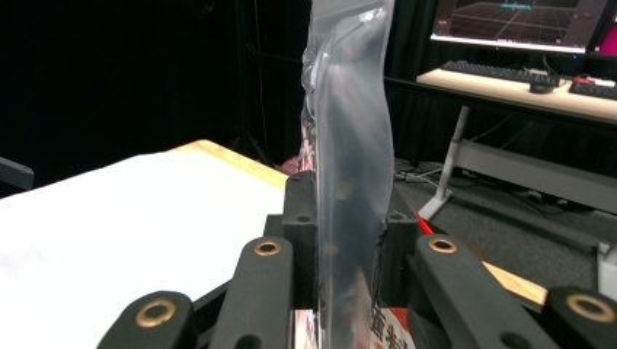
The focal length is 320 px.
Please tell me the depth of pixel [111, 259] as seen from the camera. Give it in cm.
It's roughly 42.9cm from the lens.
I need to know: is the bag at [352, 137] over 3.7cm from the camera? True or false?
true
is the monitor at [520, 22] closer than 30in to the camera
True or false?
false
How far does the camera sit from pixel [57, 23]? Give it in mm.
Roughly 1033mm from the viewpoint.
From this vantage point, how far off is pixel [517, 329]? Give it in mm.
It's 50mm away.
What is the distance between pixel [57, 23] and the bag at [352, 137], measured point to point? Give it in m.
That's roughly 1.366m.
